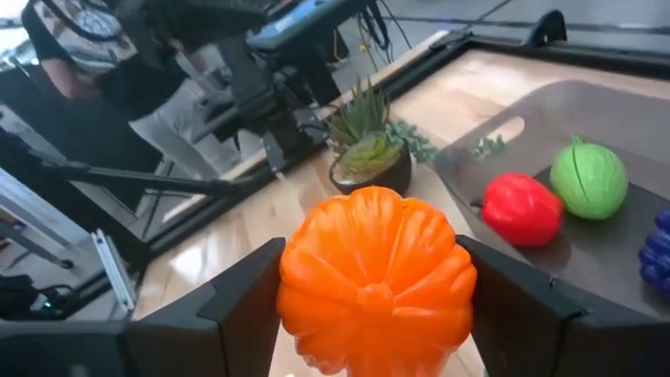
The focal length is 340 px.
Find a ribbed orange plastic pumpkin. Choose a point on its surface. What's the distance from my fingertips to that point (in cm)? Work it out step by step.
Where the fingertips would meet: pixel (369, 248), depth ~ 10.9 cm
Ribbed orange plastic pumpkin: pixel (376, 276), depth ~ 8.5 cm
Ahead = object depth - fingertip depth = 8.5 - 10.9 = -2.4 cm
Right of the fingertips ~ -0.1 cm
Down from the fingertips ~ 0.3 cm
Distance = sqrt(ahead**2 + right**2 + down**2) = sqrt((-2.4)**2 + (-0.1)**2 + 0.3**2) = 2.4 cm
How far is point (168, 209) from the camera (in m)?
0.757
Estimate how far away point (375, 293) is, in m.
0.083
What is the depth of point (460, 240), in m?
0.101
